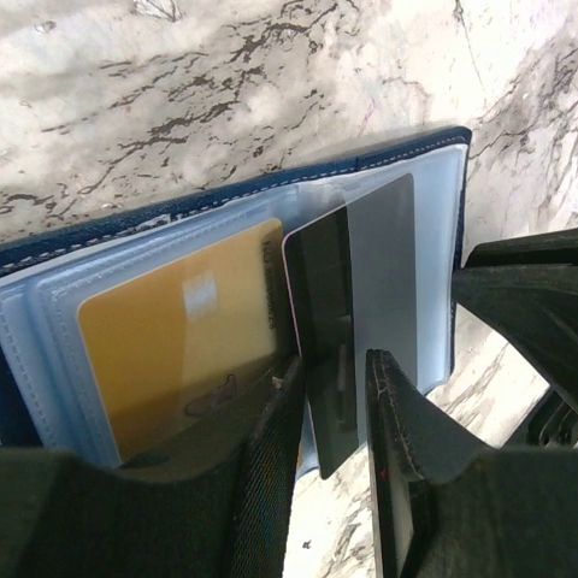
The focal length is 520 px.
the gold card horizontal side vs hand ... Left.
